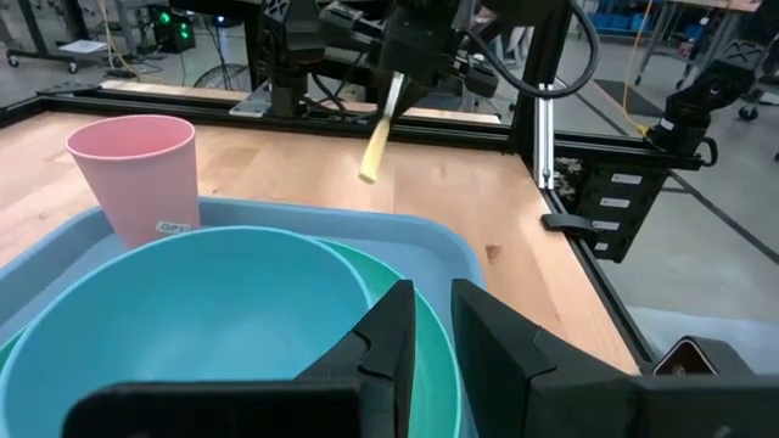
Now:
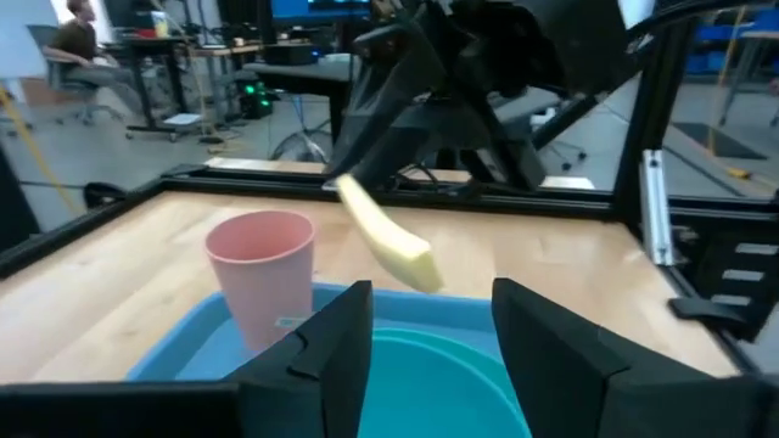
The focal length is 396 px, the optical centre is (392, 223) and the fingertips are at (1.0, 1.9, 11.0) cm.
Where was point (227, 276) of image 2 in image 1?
[93, 175]
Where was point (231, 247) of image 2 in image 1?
[98, 145]
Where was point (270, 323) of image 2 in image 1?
[151, 226]
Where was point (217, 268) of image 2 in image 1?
[80, 165]
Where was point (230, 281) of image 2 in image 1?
[98, 180]
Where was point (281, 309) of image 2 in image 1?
[162, 213]
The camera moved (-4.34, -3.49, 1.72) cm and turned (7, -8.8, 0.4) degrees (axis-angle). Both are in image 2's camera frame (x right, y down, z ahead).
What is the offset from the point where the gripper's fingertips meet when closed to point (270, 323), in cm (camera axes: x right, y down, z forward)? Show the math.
Same point in image 1: (151, 226)
Lens distortion: small
With the camera's turn undone = (151, 226) rotated by (-7, 8.8, -0.4) degrees = (226, 274)
Disparity in y = 274 - 323 = -49 px
Pixels from centre = 274 - 223 = 51 px
Depth = (focal length · move down - pixels from centre · move ahead) / disparity = (396 · (-3.49) - 51 · 1.72) / (-49) = (-1382.04 - 87.72) / (-49) = -1469.76 / (-49) = 30.0 cm
Right of the camera = (x - centre x) · depth / focal length = (270 - 392) · 30.0 / 396 = -9.2 cm
Down from the camera = (y - centre y) · depth / focal length = (323 - 223) · 30.0 / 396 = 7.6 cm
Offset = (right, down, depth) - fingertips = (-9.2, 7.6, 30.0) - (1.0, 1.9, 11.0) = (-10.2, 5.7, 19.0) cm
Would the fingertips close on that exact spot? no
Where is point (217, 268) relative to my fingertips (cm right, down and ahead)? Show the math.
Same point in image 1: (80, 165)
Lens distortion: small
With the camera's turn undone = (80, 165) rotated by (-7, 8.8, -0.4) degrees = (171, 219)
Disparity in y = 219 - 268 = -49 px
Pixels from centre = 219 - 223 = -4 px
Depth = (focal length · move down - pixels from centre · move ahead) / disparity = (396 · (-3.49) - (-4) · 1.72) / (-49) = (-1382.04 - (-6.88)) / (-49) = -1375.16 / (-49) = 28.1 cm
Right of the camera = (x - centre x) · depth / focal length = (217 - 392) · 28.1 / 396 = -12.4 cm
Down from the camera = (y - centre y) · depth / focal length = (268 - 223) · 28.1 / 396 = 3.2 cm
Offset = (right, down, depth) - fingertips = (-12.4, 3.2, 28.1) - (1.0, 1.9, 11.0) = (-13.4, 1.3, 17.1) cm
Would the fingertips close on that exact spot? no
